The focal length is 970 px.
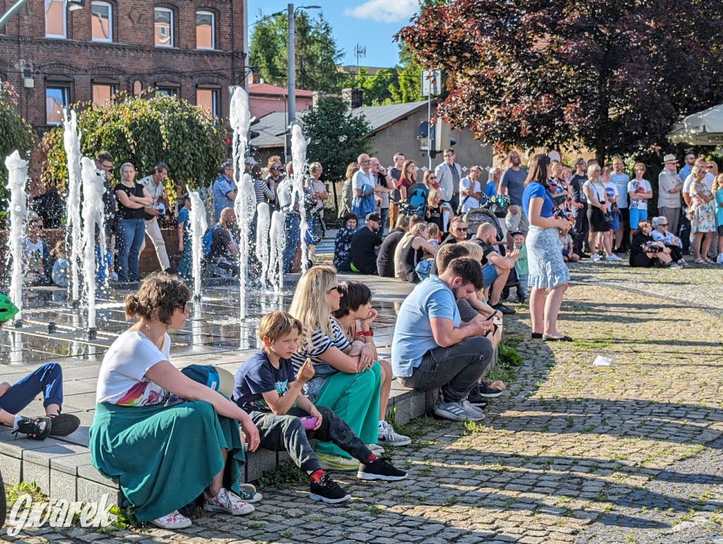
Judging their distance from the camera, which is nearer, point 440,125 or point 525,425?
point 525,425

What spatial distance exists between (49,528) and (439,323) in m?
3.21

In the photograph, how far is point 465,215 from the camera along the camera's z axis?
1359cm

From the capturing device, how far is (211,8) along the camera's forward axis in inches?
1763

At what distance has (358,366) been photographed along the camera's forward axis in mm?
6113

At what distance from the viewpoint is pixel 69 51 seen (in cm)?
4075

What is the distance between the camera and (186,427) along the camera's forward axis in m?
4.85

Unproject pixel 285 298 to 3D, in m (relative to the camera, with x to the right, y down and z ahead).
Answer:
(-1.01, 0.36, 12.89)

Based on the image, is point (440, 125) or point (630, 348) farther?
point (440, 125)

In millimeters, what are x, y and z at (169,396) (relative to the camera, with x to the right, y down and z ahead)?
(-1022, 664, 5148)

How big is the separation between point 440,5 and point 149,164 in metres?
10.1

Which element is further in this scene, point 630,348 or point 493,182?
point 493,182

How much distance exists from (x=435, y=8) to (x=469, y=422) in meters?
22.5

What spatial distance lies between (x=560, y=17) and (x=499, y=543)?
22.4 metres

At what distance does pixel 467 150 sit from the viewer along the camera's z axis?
169 ft

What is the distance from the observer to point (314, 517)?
501 centimetres

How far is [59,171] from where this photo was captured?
2075 cm

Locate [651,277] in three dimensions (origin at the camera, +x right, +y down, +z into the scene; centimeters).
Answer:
(496, 10, 1659)

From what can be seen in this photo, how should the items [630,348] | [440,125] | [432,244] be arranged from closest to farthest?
[630,348], [432,244], [440,125]

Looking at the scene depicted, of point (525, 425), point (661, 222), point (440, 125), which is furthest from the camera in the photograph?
point (440, 125)

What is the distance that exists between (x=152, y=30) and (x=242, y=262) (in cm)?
3249

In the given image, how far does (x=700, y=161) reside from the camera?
1906 centimetres

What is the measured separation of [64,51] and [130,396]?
127 ft
